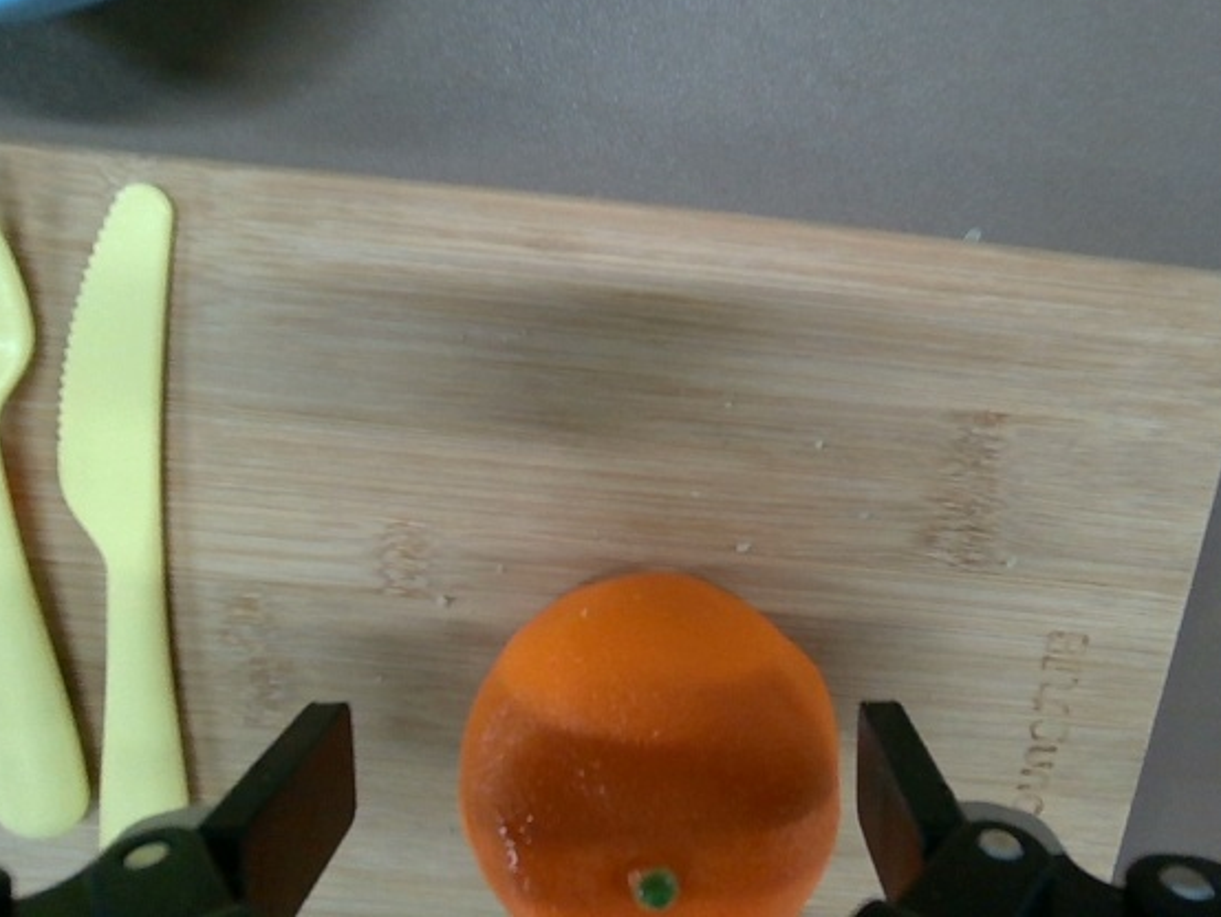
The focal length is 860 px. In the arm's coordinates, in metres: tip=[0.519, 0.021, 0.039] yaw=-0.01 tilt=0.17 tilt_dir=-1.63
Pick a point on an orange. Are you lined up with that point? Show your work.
Orange: pixel (646, 761)
Where the gripper would land: (608, 720)
Error right in the picture ≈ 0.008 m
Error up in the picture ≈ 0.005 m, after correcting for the viewing angle (in raw pixels, the point is below the landing spot)
Picture right, in the arm's axes = (cos(yaw), sin(yaw)) = (cos(-0.01), sin(-0.01)) = (1.000, -0.010)
Picture up, in the arm's axes = (-sin(yaw), cos(yaw)) = (0.010, 1.000)
Move = error right × picture right + error up × picture up = 0.008 × (1.000, -0.010) + 0.005 × (0.010, 1.000) = (0.008, 0.005) m
New position = tip + move = (0.519, 0.021) + (0.008, 0.005) = (0.527, 0.026) m
Distance to move = √(0.008² + 0.005²) = 0.009 m
Lined up (within 0.02 m)? 0.009 < 0.02, so yes
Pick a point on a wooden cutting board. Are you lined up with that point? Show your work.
Wooden cutting board: pixel (457, 404)
Where the gripper would land: (608, 720)
Error right in the picture ≈ -0.033 m
Error up in the picture ≈ 0.055 m
Picture right, in the arm's axes = (cos(yaw), sin(yaw)) = (cos(-0.01), sin(-0.01)) = (1.000, -0.010)
Picture up, in the arm's axes = (-sin(yaw), cos(yaw)) = (0.010, 1.000)
Move = error right × picture right + error up × picture up = -0.033 × (1.000, -0.010) + 0.055 × (0.010, 1.000) = (-0.032, 0.055) m
New position = tip + move = (0.519, 0.021) + (-0.032, 0.055) = (0.487, 0.076) m
Distance to move = √((-0.032)² + 0.055²) = 0.064 m
Lined up (within 0.02 m)? 0.064 ≥ 0.02, so no
